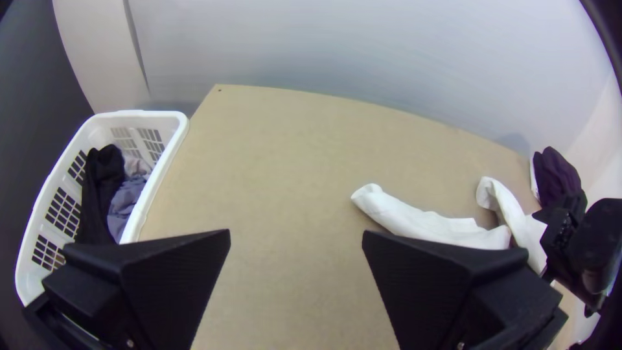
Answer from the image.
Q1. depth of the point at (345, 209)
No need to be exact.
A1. The depth is 0.31 m.

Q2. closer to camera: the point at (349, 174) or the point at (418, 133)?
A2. That would be the point at (349, 174).

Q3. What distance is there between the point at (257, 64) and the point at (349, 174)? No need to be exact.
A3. About 0.42 m apart.

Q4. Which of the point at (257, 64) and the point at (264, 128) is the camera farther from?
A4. The point at (257, 64) is more distant.

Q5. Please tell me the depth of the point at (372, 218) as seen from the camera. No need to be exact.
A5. Roughly 0.29 m.

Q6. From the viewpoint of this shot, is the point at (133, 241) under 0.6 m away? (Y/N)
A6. Y

